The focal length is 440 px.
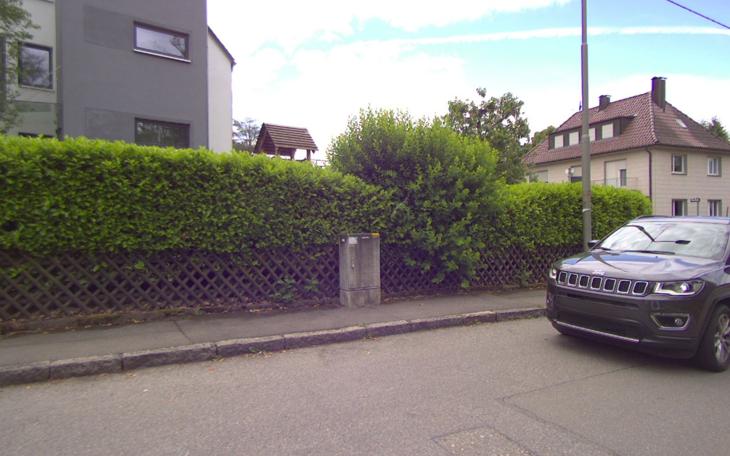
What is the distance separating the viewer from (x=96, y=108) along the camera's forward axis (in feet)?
40.9

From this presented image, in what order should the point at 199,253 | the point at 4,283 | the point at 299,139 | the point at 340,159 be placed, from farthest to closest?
the point at 299,139, the point at 340,159, the point at 199,253, the point at 4,283

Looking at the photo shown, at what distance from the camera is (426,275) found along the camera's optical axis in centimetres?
822

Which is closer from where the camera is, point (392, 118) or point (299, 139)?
point (392, 118)

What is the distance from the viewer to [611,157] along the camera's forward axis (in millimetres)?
30750

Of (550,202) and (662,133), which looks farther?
(662,133)

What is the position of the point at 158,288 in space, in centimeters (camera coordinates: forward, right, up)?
(631, -303, -85)

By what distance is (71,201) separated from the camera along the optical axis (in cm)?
540

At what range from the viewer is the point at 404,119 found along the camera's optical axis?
8.62 metres

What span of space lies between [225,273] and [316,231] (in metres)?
1.62

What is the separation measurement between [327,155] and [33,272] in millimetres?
5204

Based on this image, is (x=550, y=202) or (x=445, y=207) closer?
(x=445, y=207)

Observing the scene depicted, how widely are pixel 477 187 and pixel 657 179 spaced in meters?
25.8

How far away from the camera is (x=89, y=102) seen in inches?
486

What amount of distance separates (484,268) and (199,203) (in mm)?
5999

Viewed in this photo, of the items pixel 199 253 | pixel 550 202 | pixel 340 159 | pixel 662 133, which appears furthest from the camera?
pixel 662 133

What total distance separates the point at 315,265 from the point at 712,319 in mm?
5056

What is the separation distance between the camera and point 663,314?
4.60 m

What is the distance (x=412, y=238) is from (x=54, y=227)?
5.43 m

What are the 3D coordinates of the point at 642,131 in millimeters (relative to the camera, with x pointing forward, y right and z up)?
(29175, 18172, 6094)

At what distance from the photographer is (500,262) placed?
9.24 meters

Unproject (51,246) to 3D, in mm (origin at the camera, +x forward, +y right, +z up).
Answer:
(5329, -3932, -228)

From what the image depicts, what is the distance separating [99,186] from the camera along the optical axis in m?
5.49
